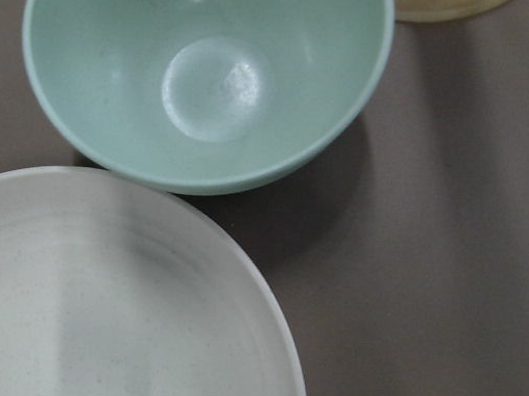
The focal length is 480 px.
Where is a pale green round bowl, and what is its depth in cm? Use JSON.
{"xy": [204, 90], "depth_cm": 21.9}
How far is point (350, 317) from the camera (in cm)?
20.1
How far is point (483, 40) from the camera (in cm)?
22.1
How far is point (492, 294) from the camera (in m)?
0.20
